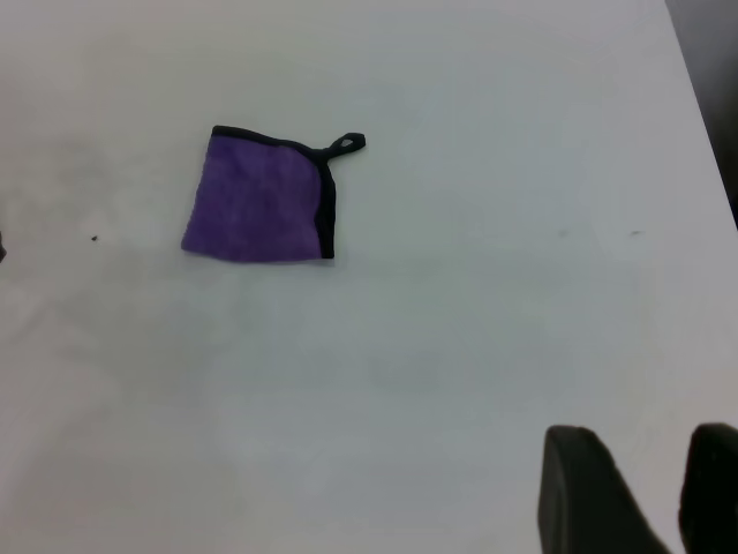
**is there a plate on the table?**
no, there isn't

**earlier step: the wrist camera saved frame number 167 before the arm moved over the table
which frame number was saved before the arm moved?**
frame 167

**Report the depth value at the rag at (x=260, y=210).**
Approx. 56 cm

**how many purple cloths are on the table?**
there's one purple cloth.

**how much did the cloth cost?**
i can't tell its price from a photo.

